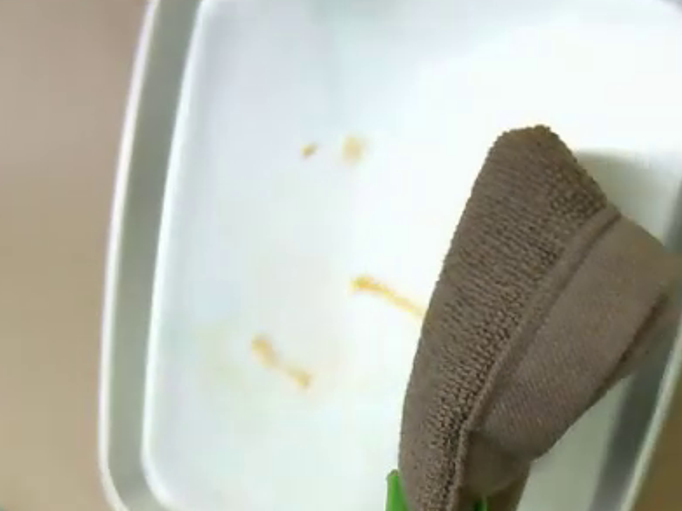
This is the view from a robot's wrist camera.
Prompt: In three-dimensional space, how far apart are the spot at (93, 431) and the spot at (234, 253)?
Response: 193mm

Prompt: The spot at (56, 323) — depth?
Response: 433mm

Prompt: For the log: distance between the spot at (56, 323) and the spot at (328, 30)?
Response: 284mm

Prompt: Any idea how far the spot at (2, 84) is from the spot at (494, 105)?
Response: 389mm

